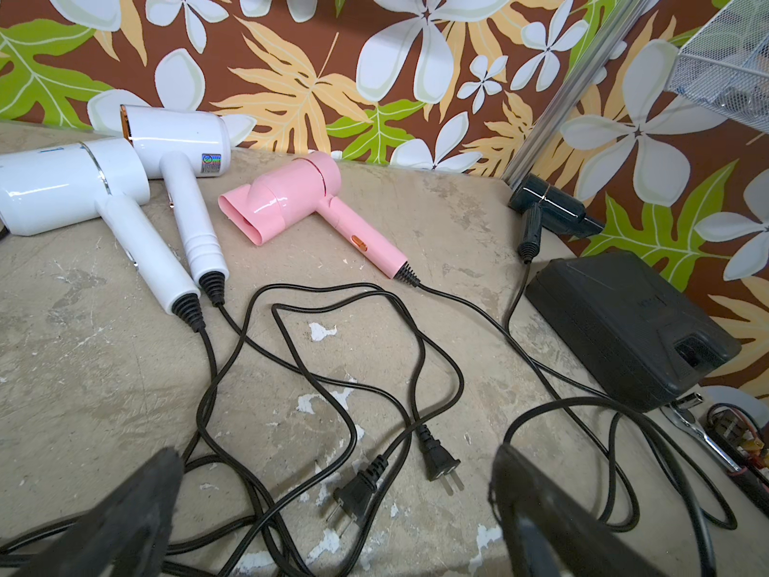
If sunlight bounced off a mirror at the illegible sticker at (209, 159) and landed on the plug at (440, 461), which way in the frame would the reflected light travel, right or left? right
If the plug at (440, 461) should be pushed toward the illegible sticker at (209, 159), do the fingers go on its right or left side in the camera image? right
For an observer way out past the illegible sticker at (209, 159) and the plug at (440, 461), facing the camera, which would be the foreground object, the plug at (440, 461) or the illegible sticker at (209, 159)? the illegible sticker
